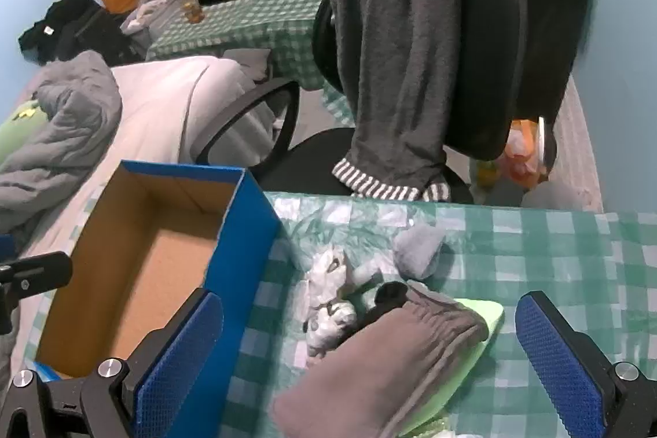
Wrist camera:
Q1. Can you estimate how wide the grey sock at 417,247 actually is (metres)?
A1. Approx. 0.047 m

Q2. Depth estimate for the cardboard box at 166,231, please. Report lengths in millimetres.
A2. Approx. 460 mm

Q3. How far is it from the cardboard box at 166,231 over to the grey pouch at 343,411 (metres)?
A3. Approx. 0.361 m

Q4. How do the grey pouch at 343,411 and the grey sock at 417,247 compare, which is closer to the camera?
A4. The grey pouch

